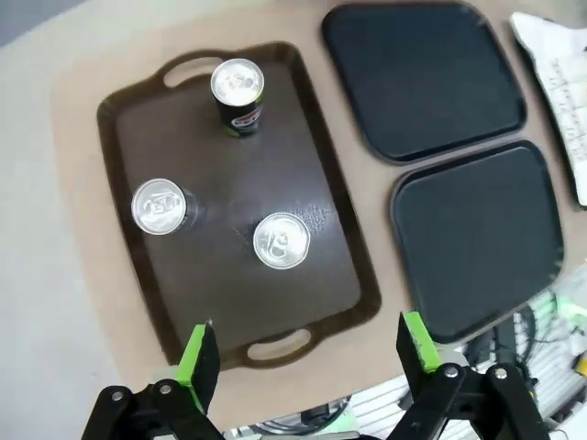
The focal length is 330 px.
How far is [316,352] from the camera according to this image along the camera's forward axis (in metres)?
0.432

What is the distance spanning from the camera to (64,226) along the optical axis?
1.298ft

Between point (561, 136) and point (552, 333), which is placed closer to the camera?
point (561, 136)

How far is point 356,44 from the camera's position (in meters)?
0.438

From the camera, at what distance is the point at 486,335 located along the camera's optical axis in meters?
0.608

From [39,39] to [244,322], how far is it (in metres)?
0.582

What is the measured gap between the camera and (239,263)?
0.416 m

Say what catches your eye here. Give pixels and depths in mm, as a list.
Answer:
- cans (280, 240): 300 mm

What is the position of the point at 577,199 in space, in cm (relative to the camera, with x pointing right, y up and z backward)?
(56.7, 5.0, -48.9)

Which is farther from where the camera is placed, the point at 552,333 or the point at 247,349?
the point at 552,333

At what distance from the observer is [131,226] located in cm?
39.1

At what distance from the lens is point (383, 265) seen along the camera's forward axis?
44.0cm

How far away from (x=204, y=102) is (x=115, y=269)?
0.254 metres

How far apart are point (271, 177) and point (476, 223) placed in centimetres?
31.6

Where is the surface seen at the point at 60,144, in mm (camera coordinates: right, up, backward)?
(-339, 117, -393)

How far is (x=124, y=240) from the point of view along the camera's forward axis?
37.7 cm

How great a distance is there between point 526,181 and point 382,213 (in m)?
0.284

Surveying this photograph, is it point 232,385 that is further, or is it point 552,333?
point 552,333
